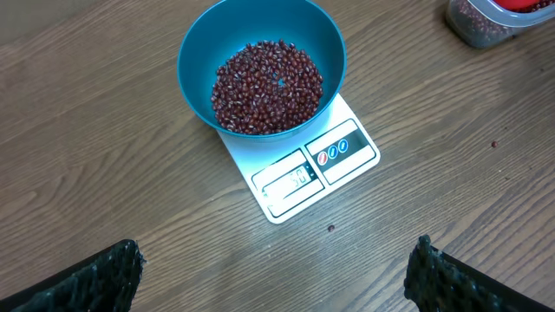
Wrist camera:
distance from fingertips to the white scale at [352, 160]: 25.1 centimeters
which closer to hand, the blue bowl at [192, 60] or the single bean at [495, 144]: the blue bowl
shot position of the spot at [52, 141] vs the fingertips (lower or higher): higher
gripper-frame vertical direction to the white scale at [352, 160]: down
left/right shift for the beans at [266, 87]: left: 1.3 centimeters
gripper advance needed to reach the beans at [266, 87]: 25.3 centimeters
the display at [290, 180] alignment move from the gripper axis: right: 1.4 centimeters, then down: 9.5 centimeters
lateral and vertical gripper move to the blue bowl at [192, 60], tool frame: left: 9.1 centimeters, then up: 3.3 centimeters
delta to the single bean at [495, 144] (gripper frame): right: 26.5 centimeters, then down: 6.4 centimeters, then forward: 24.3 centimeters
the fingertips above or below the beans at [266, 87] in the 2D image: below
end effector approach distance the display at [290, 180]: 20.8 centimeters
